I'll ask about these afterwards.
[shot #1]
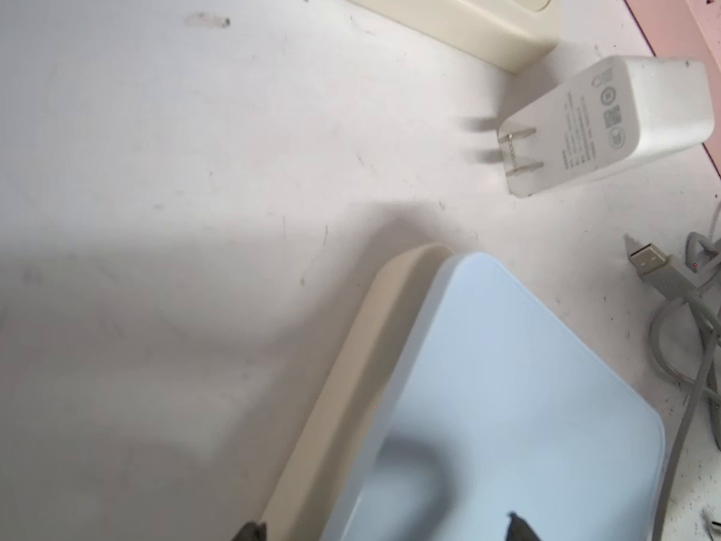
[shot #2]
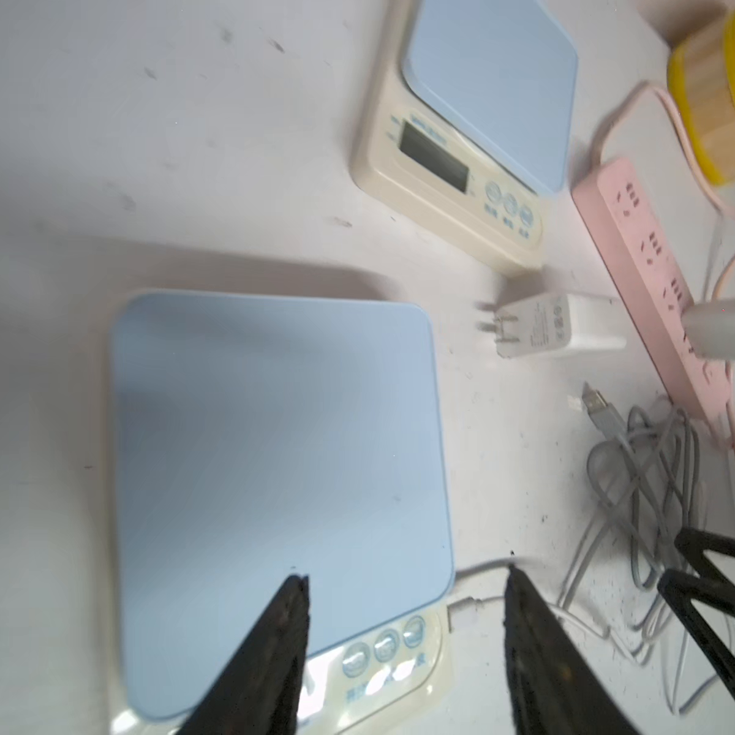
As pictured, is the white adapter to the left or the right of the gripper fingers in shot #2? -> right
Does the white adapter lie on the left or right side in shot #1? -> right
